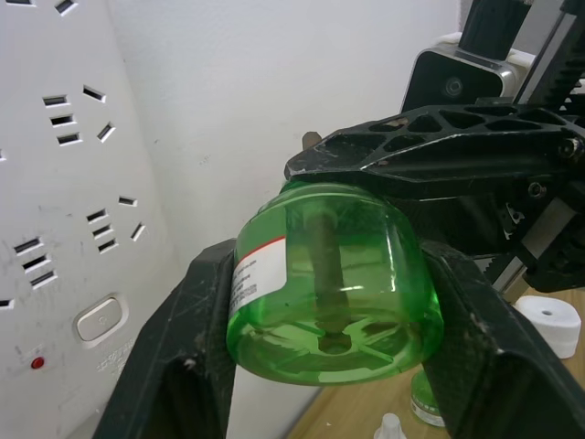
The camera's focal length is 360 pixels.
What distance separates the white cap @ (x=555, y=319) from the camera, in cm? Roughly 38.3 cm.
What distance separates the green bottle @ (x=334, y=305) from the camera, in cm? Roughly 6.1 cm.
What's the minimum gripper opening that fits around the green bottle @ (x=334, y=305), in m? Roughly 0.039 m.
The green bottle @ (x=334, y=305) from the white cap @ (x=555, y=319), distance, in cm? Roughly 43.5 cm.
